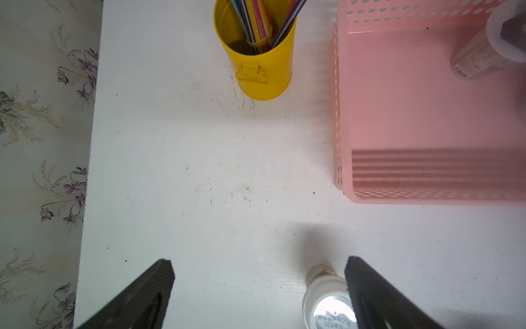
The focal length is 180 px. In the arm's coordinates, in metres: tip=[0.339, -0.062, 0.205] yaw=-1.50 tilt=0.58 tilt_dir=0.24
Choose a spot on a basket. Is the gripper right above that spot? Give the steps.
Basket: at (430, 133)
Where the gripper would land: (273, 210)
Error right in the picture ≈ 0.229 m
Error up in the picture ≈ 0.106 m
Picture right, in the arm's axes = (cos(yaw), sin(yaw)) = (cos(-1.50), sin(-1.50)) = (0.071, -0.997)
Picture up, in the arm's axes = (-sin(yaw), cos(yaw)) = (0.997, 0.071)
Move = error right × picture right + error up × picture up = 0.229 × (0.071, -0.997) + 0.106 × (0.997, 0.071) = (0.122, -0.221) m
New position = tip + move = (0.339, -0.062) + (0.122, -0.221) = (0.461, -0.283) m
Distance to move = √(0.122² + (-0.221)²) = 0.252 m
Lined up (within 0.02 m)? 0.252 ≥ 0.02, so no
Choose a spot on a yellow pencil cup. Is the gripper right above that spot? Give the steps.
Yellow pencil cup: at (263, 72)
Where the gripper would land: (273, 210)
Error right in the picture ≈ -0.006 m
Error up in the picture ≈ 0.161 m
Picture right, in the arm's axes = (cos(yaw), sin(yaw)) = (cos(-1.50), sin(-1.50)) = (0.071, -0.997)
Picture up, in the arm's axes = (-sin(yaw), cos(yaw)) = (0.997, 0.071)
Move = error right × picture right + error up × picture up = -0.006 × (0.071, -0.997) + 0.161 × (0.997, 0.071) = (0.160, 0.017) m
New position = tip + move = (0.339, -0.062) + (0.160, 0.017) = (0.499, -0.045) m
Distance to move = √(0.160² + 0.017²) = 0.161 m
Lined up (within 0.02 m)? 0.161 ≥ 0.02, so no
